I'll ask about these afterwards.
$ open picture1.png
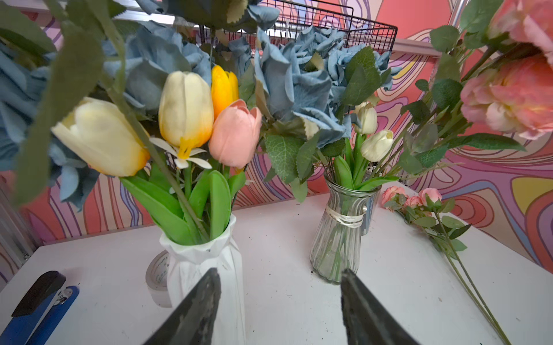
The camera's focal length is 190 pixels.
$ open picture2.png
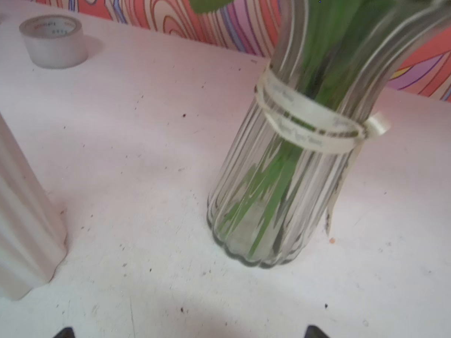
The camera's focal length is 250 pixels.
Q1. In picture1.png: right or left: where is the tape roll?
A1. left

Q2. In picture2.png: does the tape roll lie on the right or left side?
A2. left

